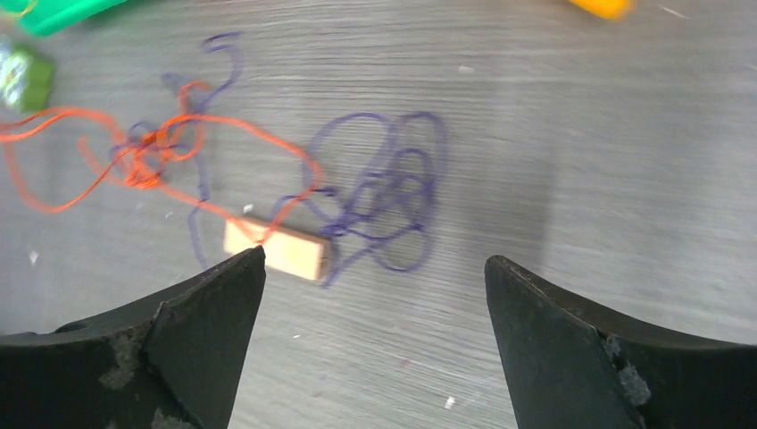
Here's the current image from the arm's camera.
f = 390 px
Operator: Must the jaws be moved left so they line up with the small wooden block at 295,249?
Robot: yes
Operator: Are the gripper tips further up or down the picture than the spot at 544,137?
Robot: down
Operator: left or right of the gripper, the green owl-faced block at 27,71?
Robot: left
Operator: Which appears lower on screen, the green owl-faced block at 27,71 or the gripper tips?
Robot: the gripper tips
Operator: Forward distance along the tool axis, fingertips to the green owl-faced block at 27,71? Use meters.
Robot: 0.226 m
